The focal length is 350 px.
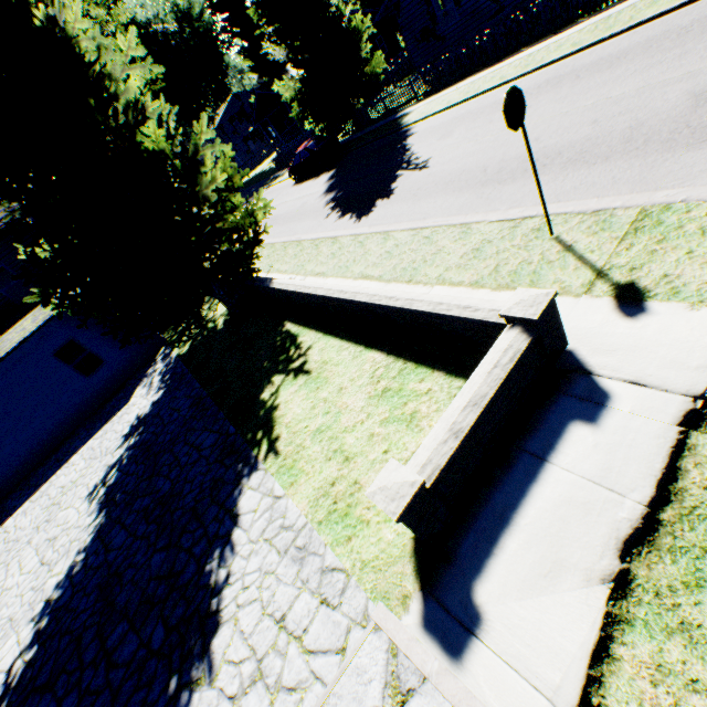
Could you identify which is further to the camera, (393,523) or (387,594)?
(393,523)

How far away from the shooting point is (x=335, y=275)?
32.1 ft

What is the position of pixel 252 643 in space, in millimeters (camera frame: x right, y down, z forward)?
(-1177, 3377, 4117)

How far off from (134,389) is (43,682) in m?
9.31

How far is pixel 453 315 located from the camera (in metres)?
4.84

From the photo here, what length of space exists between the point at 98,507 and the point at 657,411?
10.9 meters

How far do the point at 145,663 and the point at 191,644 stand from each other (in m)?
0.85

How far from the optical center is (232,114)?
201ft

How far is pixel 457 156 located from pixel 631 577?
11546 millimetres

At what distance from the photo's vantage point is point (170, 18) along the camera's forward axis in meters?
41.7

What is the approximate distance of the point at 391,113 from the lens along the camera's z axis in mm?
22031

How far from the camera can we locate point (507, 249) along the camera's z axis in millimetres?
6309

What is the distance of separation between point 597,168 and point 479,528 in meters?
6.93

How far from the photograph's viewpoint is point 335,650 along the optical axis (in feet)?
11.8

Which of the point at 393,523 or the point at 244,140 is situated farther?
the point at 244,140

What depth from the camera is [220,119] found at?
59.8 metres

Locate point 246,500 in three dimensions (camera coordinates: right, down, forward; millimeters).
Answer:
(-1748, 2418, 5797)

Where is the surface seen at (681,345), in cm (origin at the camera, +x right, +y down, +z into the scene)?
(336, -9, 363)

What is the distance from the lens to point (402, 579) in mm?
3607

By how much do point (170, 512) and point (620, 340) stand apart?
777 cm

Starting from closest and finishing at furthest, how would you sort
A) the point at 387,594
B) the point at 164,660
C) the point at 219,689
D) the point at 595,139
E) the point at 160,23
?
the point at 387,594
the point at 219,689
the point at 164,660
the point at 595,139
the point at 160,23

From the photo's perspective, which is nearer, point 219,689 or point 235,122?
point 219,689

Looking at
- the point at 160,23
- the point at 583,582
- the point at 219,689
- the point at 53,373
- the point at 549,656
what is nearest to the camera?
the point at 549,656
